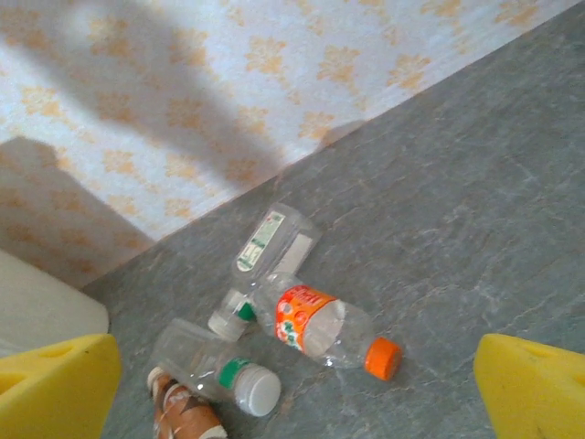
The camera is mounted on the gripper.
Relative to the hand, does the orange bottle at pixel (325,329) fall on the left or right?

Right.

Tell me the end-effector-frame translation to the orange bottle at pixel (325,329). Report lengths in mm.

25 mm to the right, 150 mm down, 165 mm forward.

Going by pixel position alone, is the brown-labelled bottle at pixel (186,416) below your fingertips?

Yes.

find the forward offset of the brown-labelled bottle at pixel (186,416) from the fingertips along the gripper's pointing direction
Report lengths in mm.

147 mm.

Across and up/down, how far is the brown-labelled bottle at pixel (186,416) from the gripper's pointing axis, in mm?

102 mm to the left, 239 mm down.

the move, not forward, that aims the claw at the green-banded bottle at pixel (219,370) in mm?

75 mm to the left, 214 mm down.

